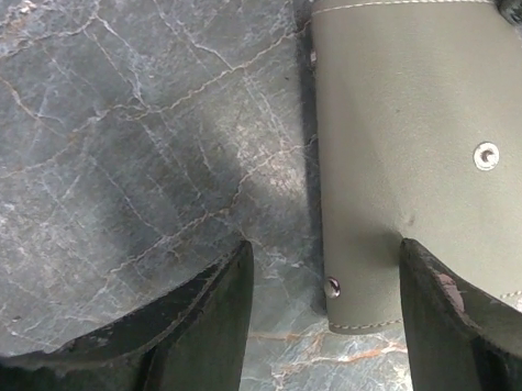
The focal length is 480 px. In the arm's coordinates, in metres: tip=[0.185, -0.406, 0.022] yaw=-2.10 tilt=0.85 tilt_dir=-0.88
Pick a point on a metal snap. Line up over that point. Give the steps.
Metal snap: at (486, 157)
Where the gripper would land: (321, 250)
Error right in the picture ~ 0.051 m
Error up in the picture ~ 0.028 m
Picture right, in the arm's axes = (cos(yaw), sin(yaw)) = (cos(-2.10), sin(-2.10)) = (-0.505, -0.863)
Picture up, in the arm's axes = (-sin(yaw), cos(yaw)) = (0.863, -0.505)
Move = error right * picture right + error up * picture up = 0.051 * (-0.505, -0.863) + 0.028 * (0.863, -0.505) = (-0.002, -0.058) m
Goal = tip + move = (0.185, -0.406) + (-0.002, -0.058) = (0.183, -0.464) m
Length of the move = sqrt((-0.002)**2 + (-0.058)**2) = 0.058 m
Lined up already (within 0.02 m)? 0.058 >= 0.02, so no
